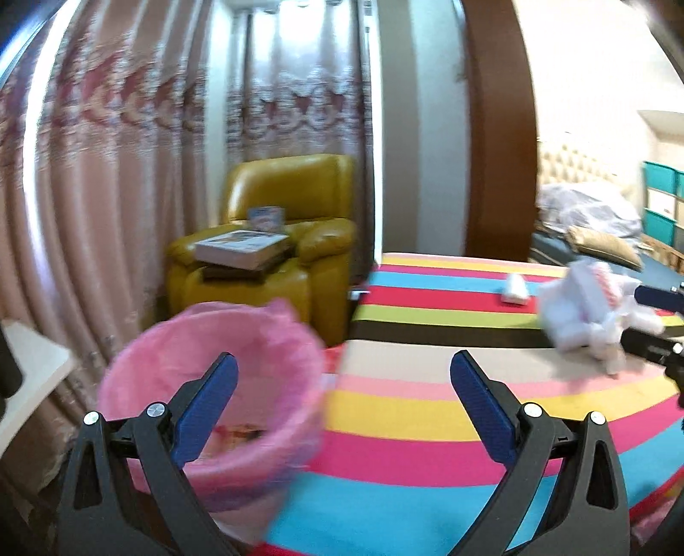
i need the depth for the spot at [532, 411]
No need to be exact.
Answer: ~6 centimetres.
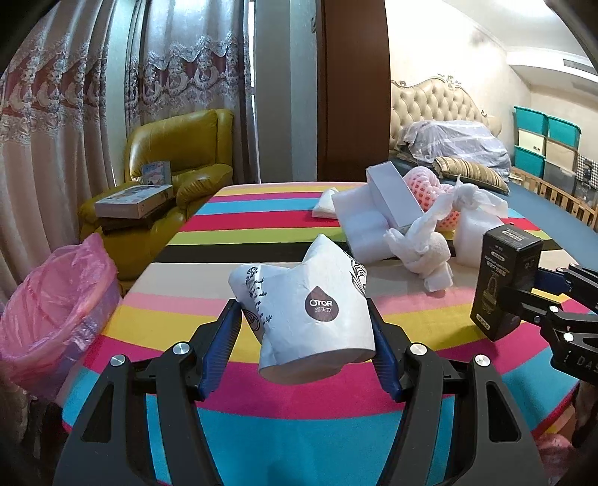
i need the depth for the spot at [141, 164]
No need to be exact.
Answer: ~122 centimetres.
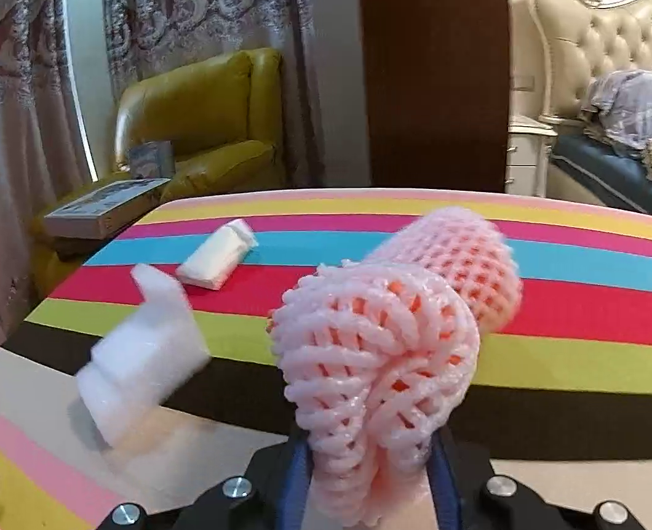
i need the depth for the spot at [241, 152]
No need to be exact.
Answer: ~116 centimetres.
